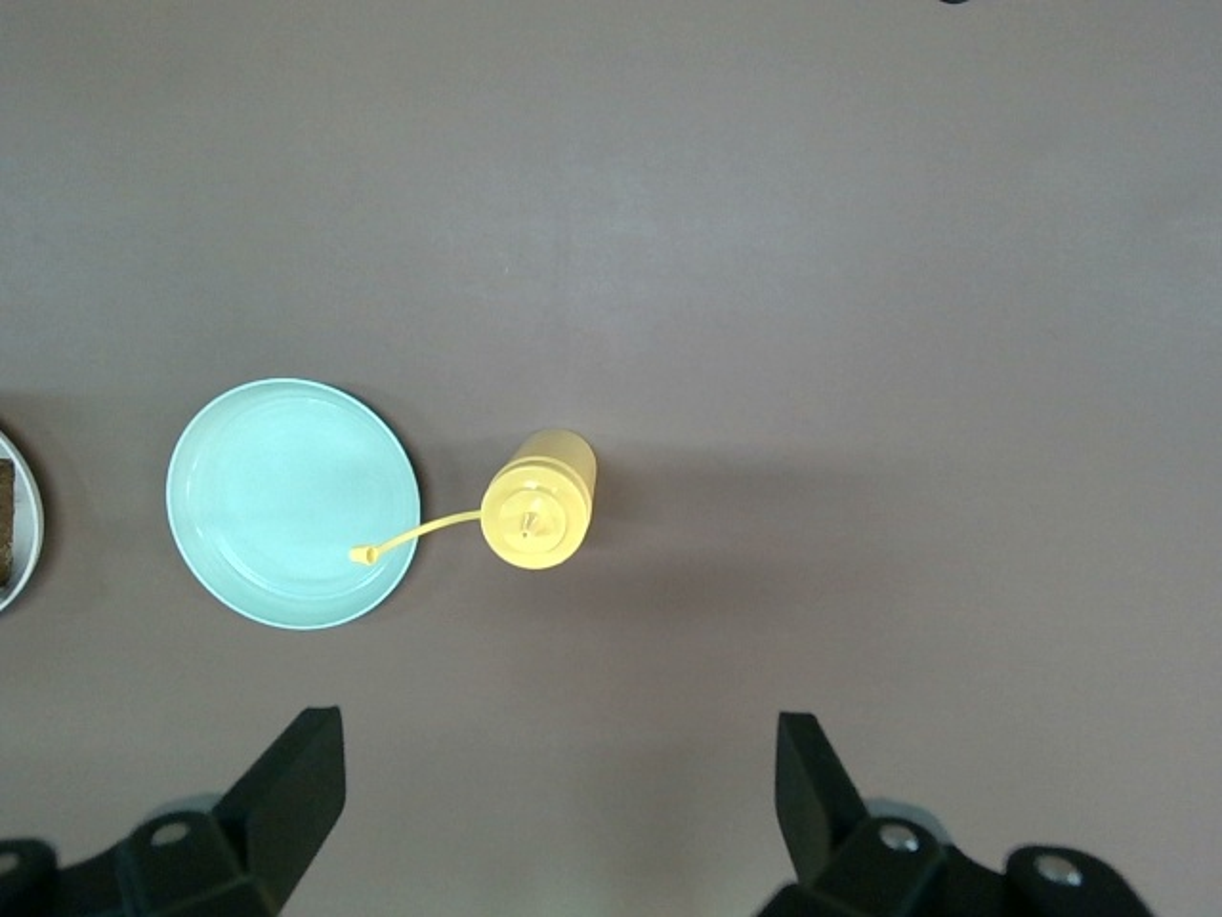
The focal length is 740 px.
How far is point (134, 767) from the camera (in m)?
0.637
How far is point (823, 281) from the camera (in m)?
0.553
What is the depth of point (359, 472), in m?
0.579
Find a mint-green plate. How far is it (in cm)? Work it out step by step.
Pixel: (291, 476)
Endpoints: (167, 503), (419, 503)
Size in pixels = 419 − 167 = 252 px
Physical size ≈ 19.5 cm
Distance = focal length × physical size / size in pixels = 740 × 19.5 / 252 = 57.3 cm
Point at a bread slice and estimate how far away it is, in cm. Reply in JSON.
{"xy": [6, 463], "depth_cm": 58.2}
